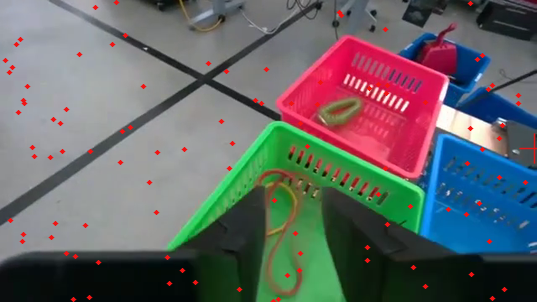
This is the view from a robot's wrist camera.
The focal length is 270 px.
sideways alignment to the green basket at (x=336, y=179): Right 0.037 m.
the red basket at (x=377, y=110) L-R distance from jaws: Right 0.111 m.
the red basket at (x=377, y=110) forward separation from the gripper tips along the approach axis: 0.210 m.
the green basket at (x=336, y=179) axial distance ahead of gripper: 0.082 m.
